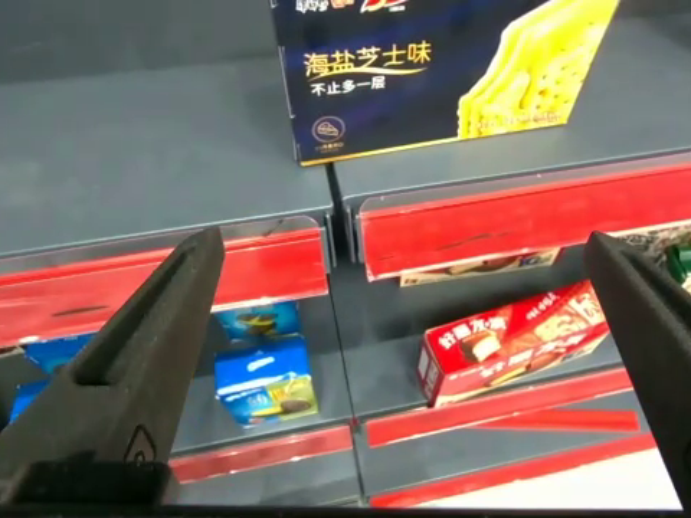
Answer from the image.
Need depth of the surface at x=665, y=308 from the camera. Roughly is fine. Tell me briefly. I'd say 0.09 metres.
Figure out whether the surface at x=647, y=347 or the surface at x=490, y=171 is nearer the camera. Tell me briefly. The surface at x=647, y=347 is closer to the camera.
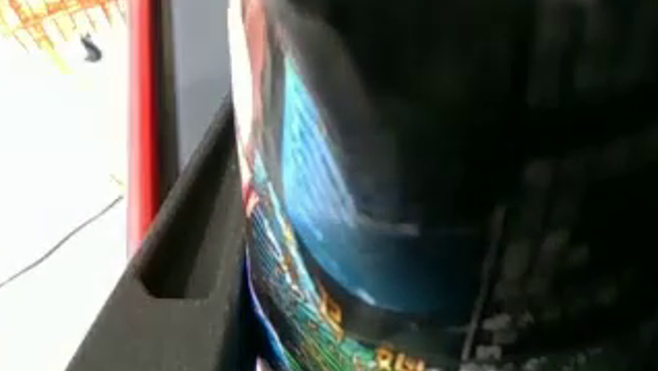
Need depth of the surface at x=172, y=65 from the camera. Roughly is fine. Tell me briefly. I'd say 0.23 metres.
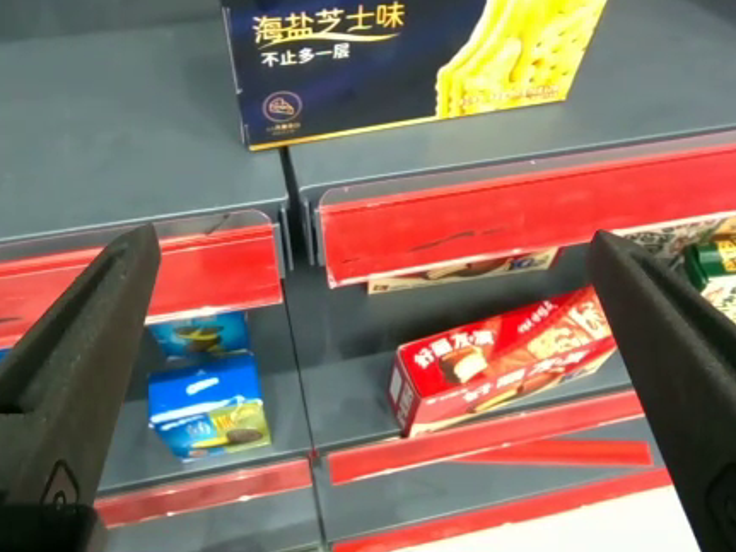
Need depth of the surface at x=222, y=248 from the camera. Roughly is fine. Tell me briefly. I'd say 0.23 metres.
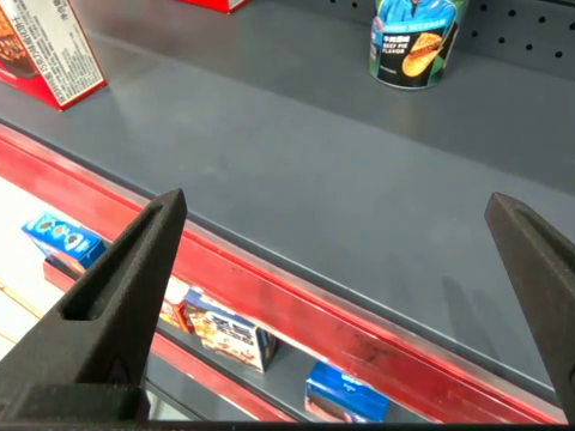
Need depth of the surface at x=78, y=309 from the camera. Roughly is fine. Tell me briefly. I'd say 0.08 metres.
